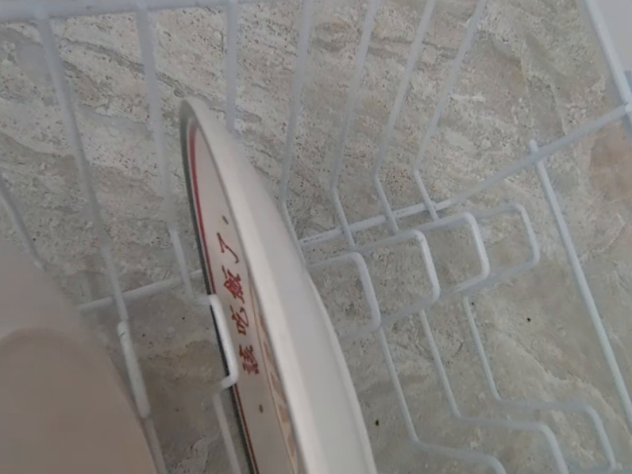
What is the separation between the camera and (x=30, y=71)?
259 mm

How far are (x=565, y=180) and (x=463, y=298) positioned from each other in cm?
11.6

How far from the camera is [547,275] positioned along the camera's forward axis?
313 millimetres

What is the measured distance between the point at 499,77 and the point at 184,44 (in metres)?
0.196

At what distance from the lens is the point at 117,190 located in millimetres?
256

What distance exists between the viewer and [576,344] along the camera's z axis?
0.306 m

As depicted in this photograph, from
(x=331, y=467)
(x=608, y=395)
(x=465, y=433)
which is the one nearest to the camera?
(x=331, y=467)

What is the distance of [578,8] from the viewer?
38.6 centimetres

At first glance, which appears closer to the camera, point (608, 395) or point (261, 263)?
point (261, 263)

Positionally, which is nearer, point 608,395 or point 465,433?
point 465,433

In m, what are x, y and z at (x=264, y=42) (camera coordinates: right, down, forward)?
(-0.026, -0.098, 0.298)

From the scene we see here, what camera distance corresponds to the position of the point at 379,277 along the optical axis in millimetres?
281

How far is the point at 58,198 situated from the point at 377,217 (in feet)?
0.494

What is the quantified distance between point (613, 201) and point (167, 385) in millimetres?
300

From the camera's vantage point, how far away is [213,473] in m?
0.235

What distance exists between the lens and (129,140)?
0.864 ft

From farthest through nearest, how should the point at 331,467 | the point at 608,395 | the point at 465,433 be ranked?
the point at 608,395, the point at 465,433, the point at 331,467

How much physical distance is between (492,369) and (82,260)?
0.691 ft

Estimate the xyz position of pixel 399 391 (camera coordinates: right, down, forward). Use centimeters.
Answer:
(4.3, 7.4, 26.4)

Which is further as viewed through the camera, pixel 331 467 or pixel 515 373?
pixel 515 373

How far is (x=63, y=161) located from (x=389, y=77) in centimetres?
17.7

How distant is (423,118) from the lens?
1.040 ft

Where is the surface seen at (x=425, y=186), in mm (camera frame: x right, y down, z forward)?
(63, -27, 302)
